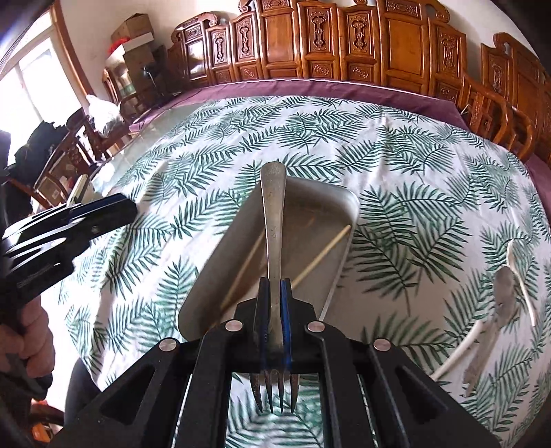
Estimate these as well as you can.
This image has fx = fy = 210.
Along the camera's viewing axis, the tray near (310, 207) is 26.8 cm out.
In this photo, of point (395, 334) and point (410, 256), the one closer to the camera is point (395, 334).
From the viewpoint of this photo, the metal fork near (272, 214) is 13.8 cm away.
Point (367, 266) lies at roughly 22.3 cm from the camera.
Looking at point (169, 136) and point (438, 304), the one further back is point (169, 136).
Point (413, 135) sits 34.6 cm from the camera.
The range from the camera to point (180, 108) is 70.5 cm.
